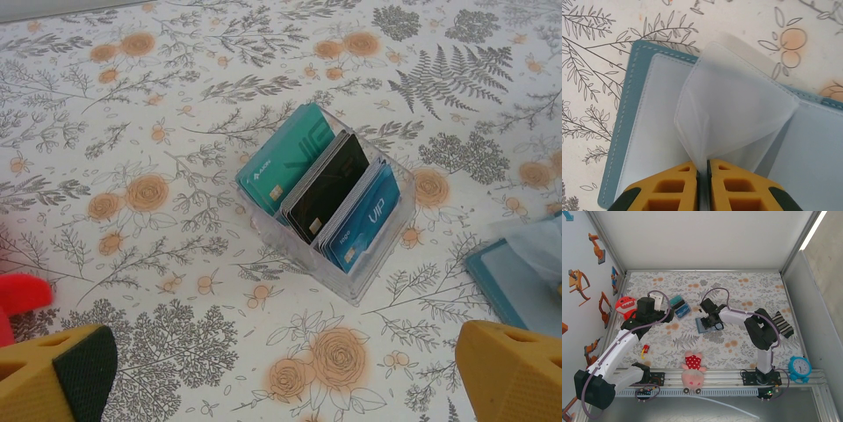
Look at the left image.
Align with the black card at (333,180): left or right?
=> The answer is right.
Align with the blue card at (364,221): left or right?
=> The answer is right.
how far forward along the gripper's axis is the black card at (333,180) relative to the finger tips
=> Still 181 millimetres.
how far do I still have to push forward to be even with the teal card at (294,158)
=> The teal card at (294,158) is 190 millimetres ahead.
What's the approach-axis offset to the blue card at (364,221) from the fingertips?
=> Looks like 166 millimetres.
